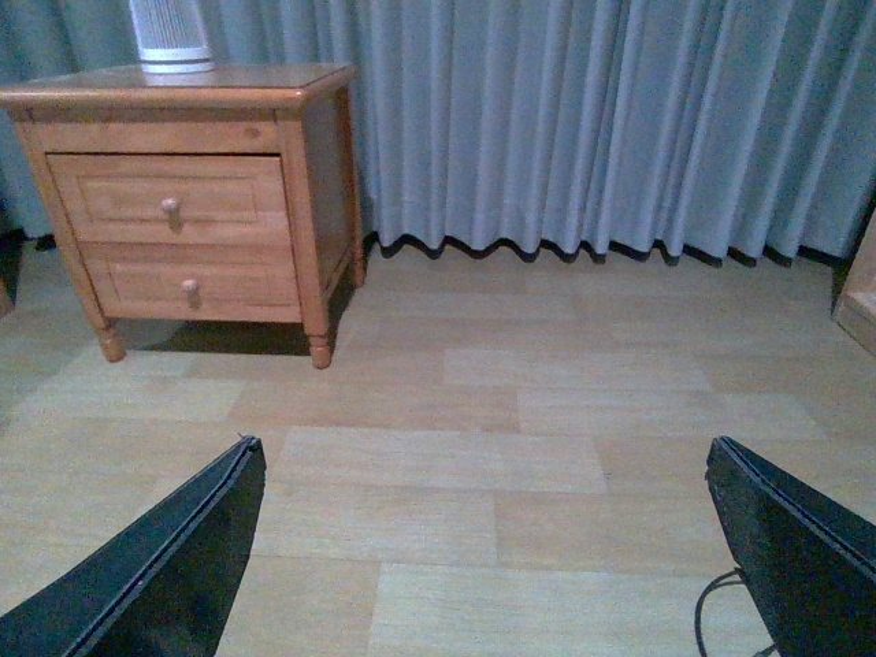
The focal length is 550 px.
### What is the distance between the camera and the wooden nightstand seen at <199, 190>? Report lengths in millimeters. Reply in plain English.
From the lens, the wooden nightstand seen at <199, 190> is about 836 millimeters away.

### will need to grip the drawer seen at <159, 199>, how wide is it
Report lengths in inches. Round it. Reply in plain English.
From the image, the width of the drawer seen at <159, 199> is estimated at 5 inches.

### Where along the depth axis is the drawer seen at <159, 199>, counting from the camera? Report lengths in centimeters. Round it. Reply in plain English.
Measured from the camera, the drawer seen at <159, 199> is 84 centimeters away.

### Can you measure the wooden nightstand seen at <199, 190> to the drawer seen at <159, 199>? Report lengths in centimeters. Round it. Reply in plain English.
The Euclidean distance from the wooden nightstand seen at <199, 190> to the drawer seen at <159, 199> measures 7 centimeters.

